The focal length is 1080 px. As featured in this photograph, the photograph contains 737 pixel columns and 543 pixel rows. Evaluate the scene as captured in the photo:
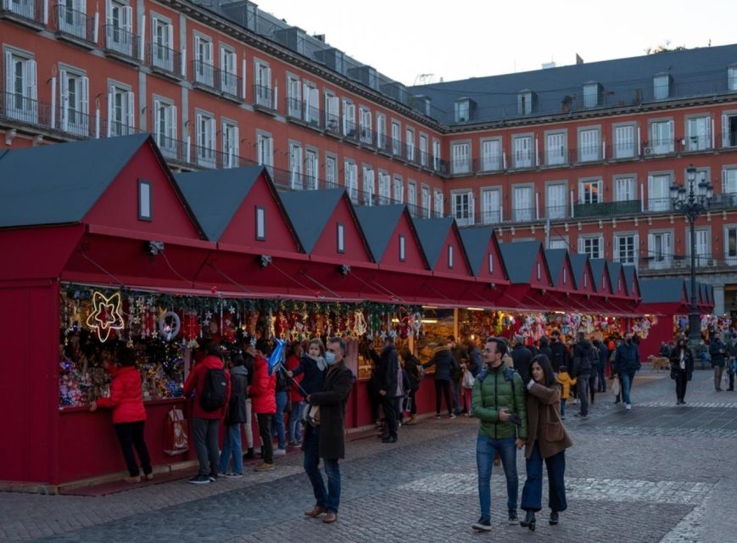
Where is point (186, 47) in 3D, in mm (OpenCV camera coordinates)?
(-7988, -9827, 47406)

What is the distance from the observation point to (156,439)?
15.2 m

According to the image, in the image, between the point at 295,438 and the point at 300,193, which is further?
the point at 300,193

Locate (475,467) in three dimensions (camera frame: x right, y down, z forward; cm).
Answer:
(153, 280, 1551)

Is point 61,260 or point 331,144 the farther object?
point 331,144

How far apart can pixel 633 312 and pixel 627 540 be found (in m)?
40.8

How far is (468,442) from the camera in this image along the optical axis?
18.8 metres

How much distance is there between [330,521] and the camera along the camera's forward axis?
11.2 m

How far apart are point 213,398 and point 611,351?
2408 centimetres

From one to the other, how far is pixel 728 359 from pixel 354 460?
19170 millimetres

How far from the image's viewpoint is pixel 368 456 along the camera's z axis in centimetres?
1717

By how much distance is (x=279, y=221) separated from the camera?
20.5 meters

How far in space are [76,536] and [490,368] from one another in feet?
14.4

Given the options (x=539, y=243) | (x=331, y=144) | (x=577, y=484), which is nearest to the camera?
(x=577, y=484)

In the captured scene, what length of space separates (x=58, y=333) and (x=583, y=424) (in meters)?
11.9

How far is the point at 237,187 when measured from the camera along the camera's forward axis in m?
19.7

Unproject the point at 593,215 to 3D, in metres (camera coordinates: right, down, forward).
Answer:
(15.84, -3.97, 76.25)

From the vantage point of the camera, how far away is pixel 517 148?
3083 inches

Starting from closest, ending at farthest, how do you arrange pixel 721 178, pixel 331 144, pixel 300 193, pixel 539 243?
pixel 300 193 → pixel 539 243 → pixel 331 144 → pixel 721 178

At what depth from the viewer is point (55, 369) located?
13.7 metres

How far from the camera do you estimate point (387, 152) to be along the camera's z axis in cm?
6731

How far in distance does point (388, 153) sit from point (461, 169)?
1312 centimetres
